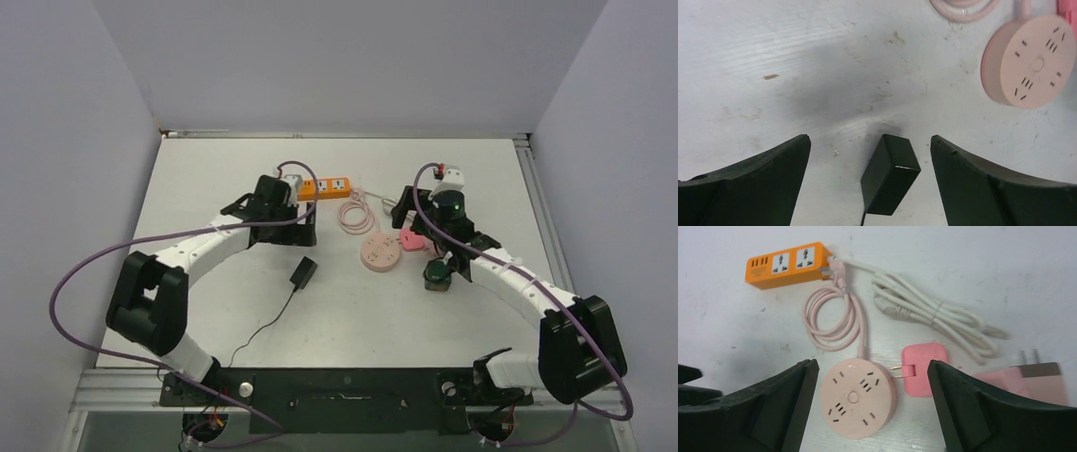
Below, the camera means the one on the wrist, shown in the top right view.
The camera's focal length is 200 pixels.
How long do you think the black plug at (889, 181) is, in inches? Probably 3.2 inches.
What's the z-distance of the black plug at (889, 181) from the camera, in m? Roughly 0.181 meters.
